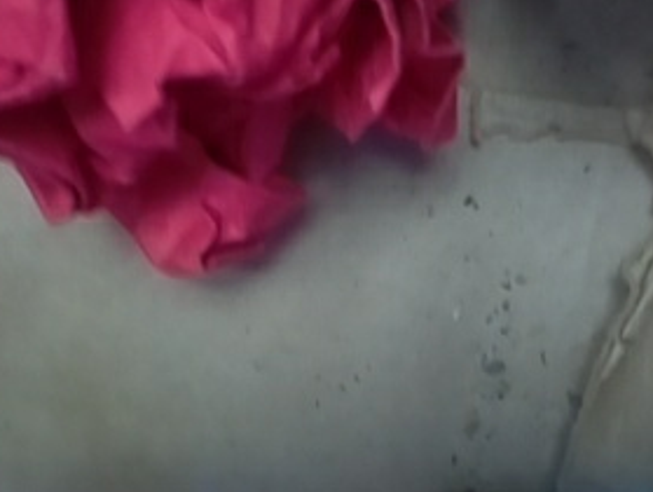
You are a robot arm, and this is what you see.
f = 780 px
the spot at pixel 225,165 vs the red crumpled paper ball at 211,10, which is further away the spot at pixel 225,165
